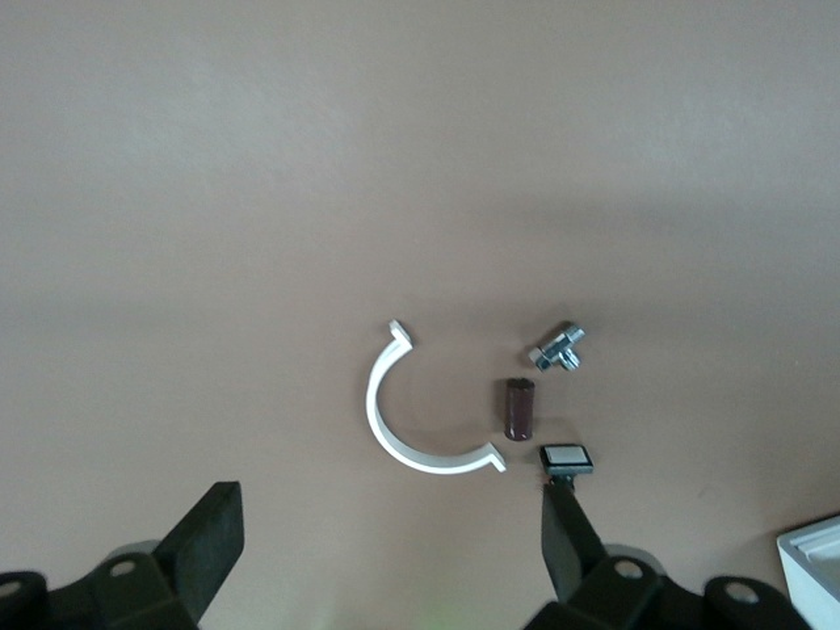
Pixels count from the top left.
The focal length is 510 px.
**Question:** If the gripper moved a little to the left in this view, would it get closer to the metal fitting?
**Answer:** No

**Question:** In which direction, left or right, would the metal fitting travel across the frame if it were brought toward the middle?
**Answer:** Left

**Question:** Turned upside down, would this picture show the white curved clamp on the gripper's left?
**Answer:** Yes

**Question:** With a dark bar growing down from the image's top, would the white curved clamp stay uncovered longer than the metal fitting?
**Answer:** Yes

